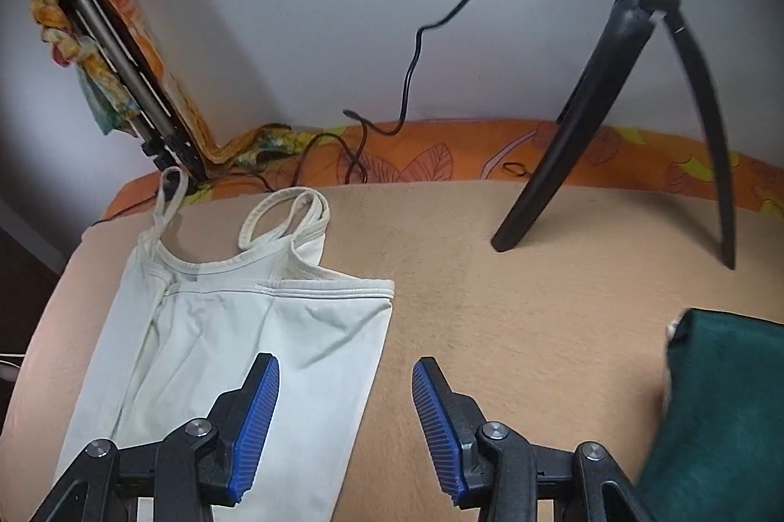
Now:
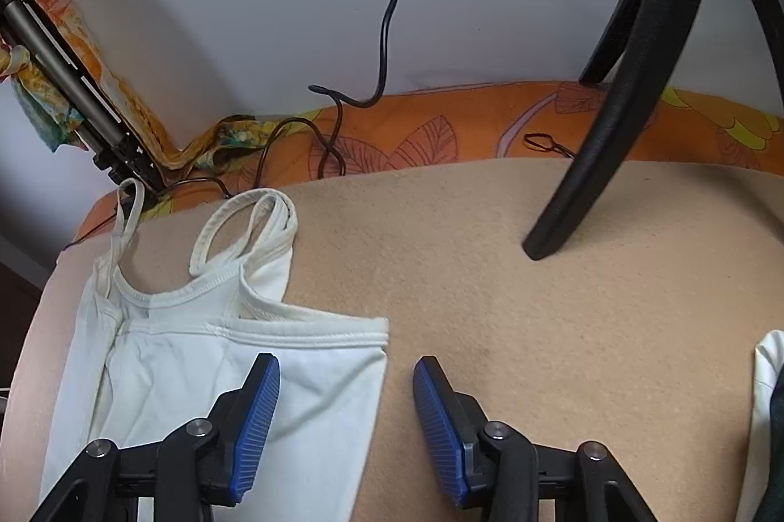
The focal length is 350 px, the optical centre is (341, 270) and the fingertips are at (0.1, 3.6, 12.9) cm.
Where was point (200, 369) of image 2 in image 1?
[249, 318]
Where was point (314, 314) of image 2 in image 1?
[343, 276]
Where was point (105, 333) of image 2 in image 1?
[154, 292]
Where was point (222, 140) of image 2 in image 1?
[260, 142]
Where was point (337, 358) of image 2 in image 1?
[359, 304]
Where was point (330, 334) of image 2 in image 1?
[355, 288]
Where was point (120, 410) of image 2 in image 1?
[167, 355]
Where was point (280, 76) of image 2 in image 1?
[321, 99]
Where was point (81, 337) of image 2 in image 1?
[126, 297]
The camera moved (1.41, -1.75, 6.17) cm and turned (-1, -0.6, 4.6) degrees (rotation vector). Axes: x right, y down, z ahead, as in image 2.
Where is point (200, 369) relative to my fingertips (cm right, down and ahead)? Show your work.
In image 1: (249, 318)
Lens distortion: too large to triangulate
Depth by eye ≈ 15.6 cm
Right of the camera ≈ -6.9 cm
Down from the camera ≈ 4.9 cm
From the fingertips = (right, down, depth) - fingertips = (-6.9, 4.9, 15.6) - (0.1, 3.6, 12.9) = (-7.0, 1.3, 2.7) cm
Between the fingers? no
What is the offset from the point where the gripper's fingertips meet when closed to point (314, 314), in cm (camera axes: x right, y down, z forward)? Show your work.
In image 1: (343, 276)
Lens distortion: small
With the camera's turn undone = (343, 276) rotated by (1, 0.6, -4.6) degrees = (347, 270)
Shift in y = 270 - 314 = -44 px
Pixels from centre = 270 - 270 = 0 px
Depth = (focal length * move down - pixels from centre * move ahead) / shift = (350 * (-1.75) - 0 * 6.17) / (-44) = (-612.5 - 0) / (-44) = -612.5 / (-44) = 13.9 cm
Right of the camera = (x - centre x) * depth / focal length = (314 - 341) * 13.9 / 350 = -1.1 cm
Down from the camera = (y - centre y) * depth / focal length = (314 - 270) * 13.9 / 350 = 1.7 cm
From the fingertips = (right, down, depth) - fingertips = (-1.1, 1.7, 13.9) - (0.1, 3.6, 12.9) = (-1.2, -1.9, 1.0) cm
Between the fingers? maybe
